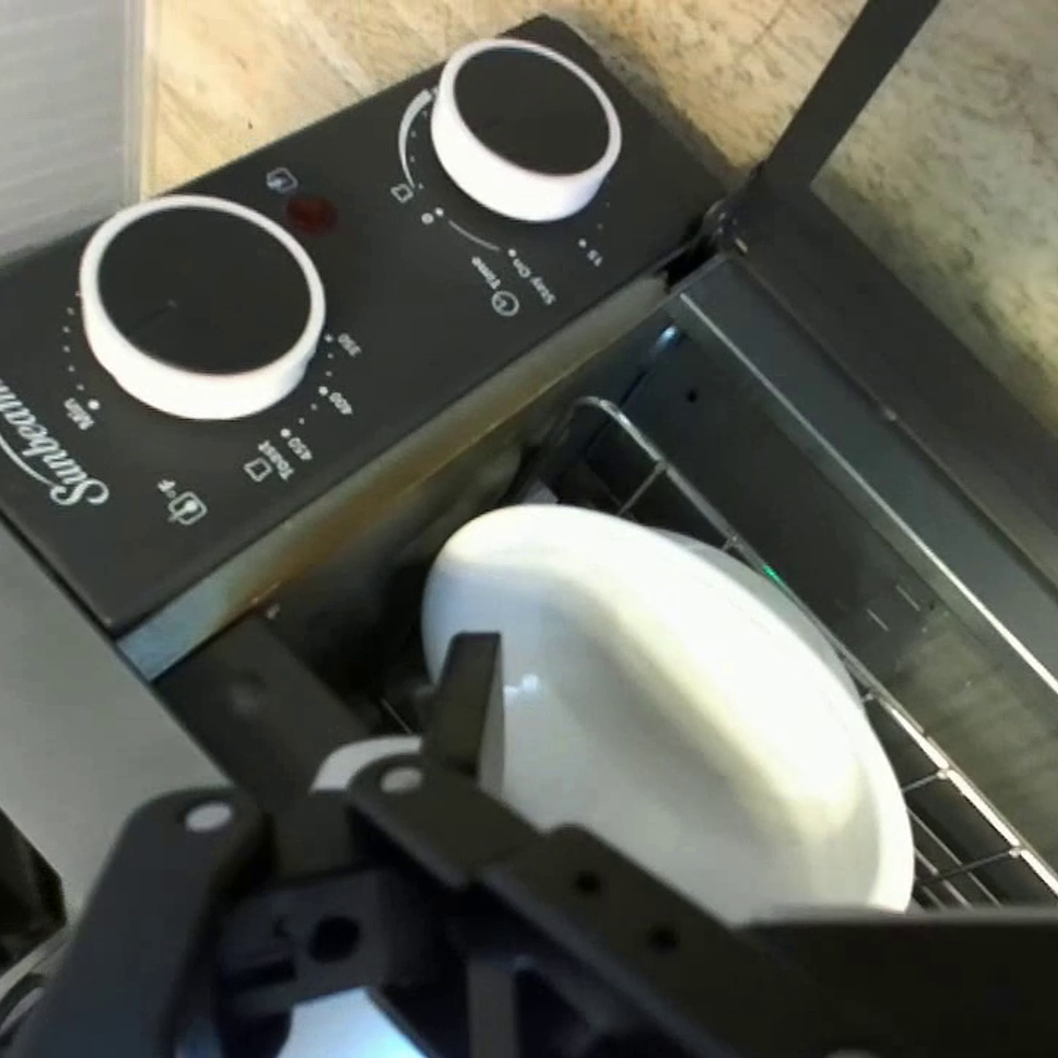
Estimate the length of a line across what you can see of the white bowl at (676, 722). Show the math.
Real span ≈ 12.9 cm
Opposite edges: (426, 586), (910, 830)
Apparent span = sqrt((910 - 426)^2 + (830 - 586)^2) = 542 px
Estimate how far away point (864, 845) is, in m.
0.233
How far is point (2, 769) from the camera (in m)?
0.311
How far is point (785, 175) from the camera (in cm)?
25.7
